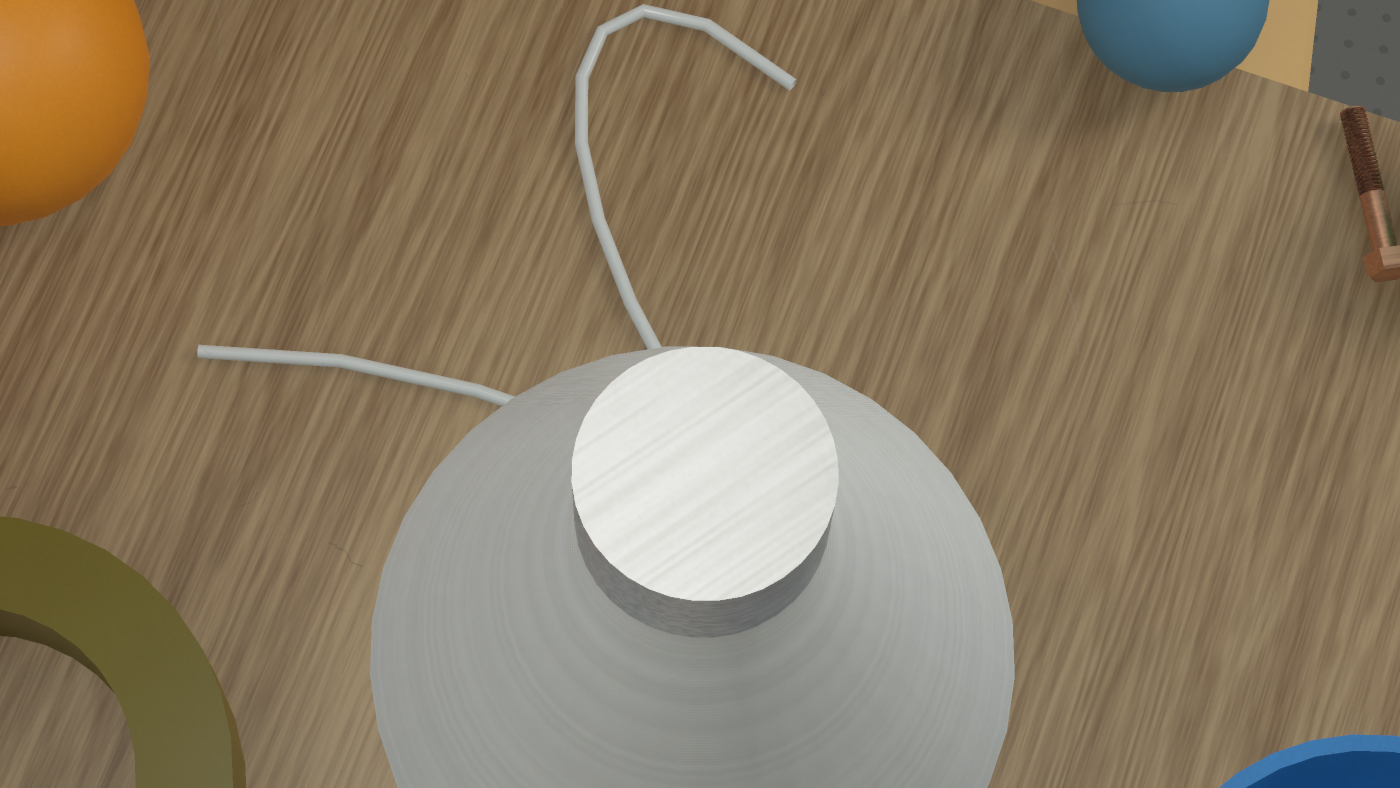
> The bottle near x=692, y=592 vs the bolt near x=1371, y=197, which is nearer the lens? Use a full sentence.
Between the bolt near x=1371, y=197 and the bottle near x=692, y=592, the nearer to the camera turns out to be the bottle.
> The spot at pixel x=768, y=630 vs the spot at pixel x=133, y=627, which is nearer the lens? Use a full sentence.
Between the spot at pixel x=133, y=627 and the spot at pixel x=768, y=630, the nearer to the camera turns out to be the spot at pixel x=768, y=630.
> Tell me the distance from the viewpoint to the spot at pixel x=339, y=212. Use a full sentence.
Seen from the camera, the spot at pixel x=339, y=212 lies at a depth of 0.687 m.
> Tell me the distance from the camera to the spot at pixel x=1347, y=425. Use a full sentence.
The distance between the camera and the spot at pixel x=1347, y=425 comes out to 0.675 m.
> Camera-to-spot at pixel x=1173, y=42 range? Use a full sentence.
The picture puts the spot at pixel x=1173, y=42 at a depth of 0.668 m.
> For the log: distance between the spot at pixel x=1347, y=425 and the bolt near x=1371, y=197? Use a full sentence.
The straight-line distance between the spot at pixel x=1347, y=425 and the bolt near x=1371, y=197 is 0.053 m.
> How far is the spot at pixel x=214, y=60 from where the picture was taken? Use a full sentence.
The depth of the spot at pixel x=214, y=60 is 0.699 m.
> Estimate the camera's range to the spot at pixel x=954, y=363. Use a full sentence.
The spot at pixel x=954, y=363 has a depth from the camera of 0.678 m.
